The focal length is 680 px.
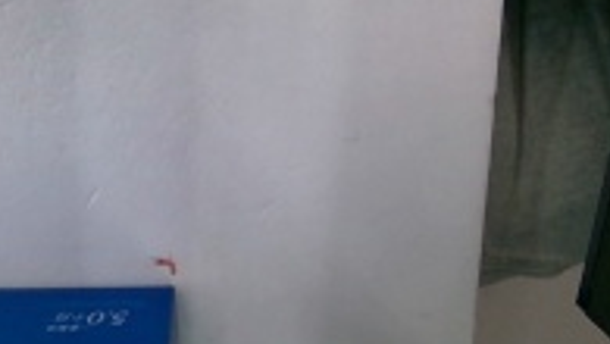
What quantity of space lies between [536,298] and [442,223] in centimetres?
84.1

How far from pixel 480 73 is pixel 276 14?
0.091m

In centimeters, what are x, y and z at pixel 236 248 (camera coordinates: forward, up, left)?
(31.3, -3.5, 3.3)

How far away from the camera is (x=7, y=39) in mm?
269

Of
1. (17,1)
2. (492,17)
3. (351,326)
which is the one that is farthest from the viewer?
(351,326)

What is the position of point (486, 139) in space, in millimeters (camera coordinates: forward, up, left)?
(313, 15, -78)

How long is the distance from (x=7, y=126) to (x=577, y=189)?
305mm

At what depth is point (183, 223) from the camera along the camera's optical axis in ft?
1.003

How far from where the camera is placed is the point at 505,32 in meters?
0.396

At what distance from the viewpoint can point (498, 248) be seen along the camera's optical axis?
41.7 centimetres

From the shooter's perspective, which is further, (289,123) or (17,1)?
(289,123)

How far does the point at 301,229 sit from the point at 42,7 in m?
0.150

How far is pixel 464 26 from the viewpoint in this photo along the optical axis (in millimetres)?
296

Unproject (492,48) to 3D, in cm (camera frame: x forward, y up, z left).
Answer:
(30.0, 5.2, -7.7)

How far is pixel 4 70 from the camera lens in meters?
0.273

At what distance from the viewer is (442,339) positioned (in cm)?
34.3

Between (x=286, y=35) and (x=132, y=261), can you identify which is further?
(x=132, y=261)

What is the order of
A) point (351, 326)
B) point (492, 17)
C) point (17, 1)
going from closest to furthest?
point (17, 1)
point (492, 17)
point (351, 326)

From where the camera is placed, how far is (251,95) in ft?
0.957

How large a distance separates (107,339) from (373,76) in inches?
6.16

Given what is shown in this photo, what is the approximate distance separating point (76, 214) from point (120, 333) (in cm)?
5.9

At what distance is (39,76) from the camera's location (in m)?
0.276
